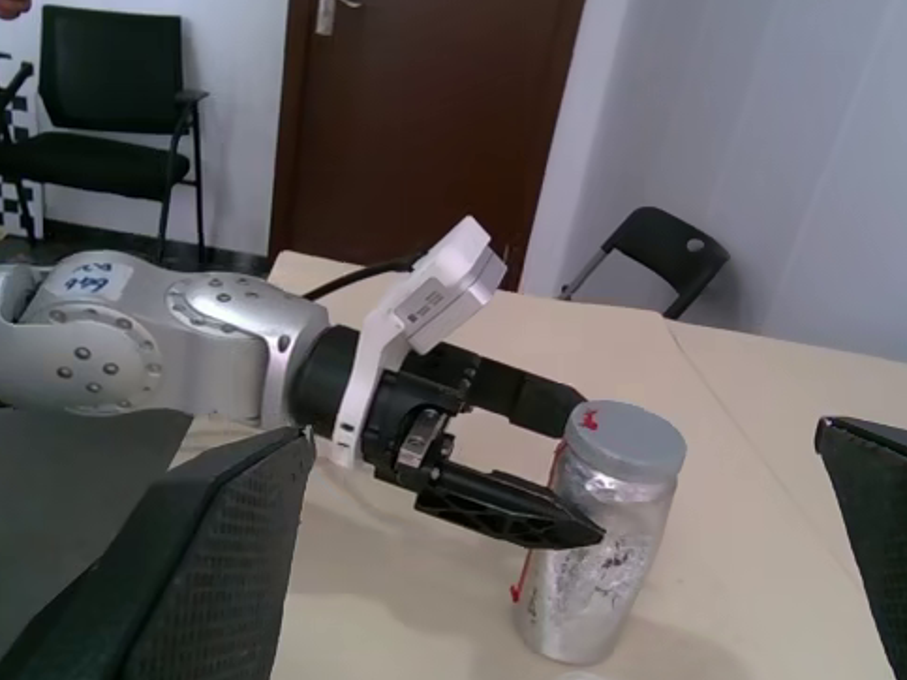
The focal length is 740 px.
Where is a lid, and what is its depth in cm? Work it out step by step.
Location: (630, 444)
Edge pixels: (570, 422), (684, 460)
Size in pixels = sqrt((684 - 570)**2 + (460 - 422)**2) = 120 px
Actual size ~ 4.8 cm
Depth = focal length * actual size / size in pixels = 740 * 4.8 / 120 = 29.6 cm
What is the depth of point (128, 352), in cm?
27.9
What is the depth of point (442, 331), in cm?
28.3
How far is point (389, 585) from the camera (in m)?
0.346
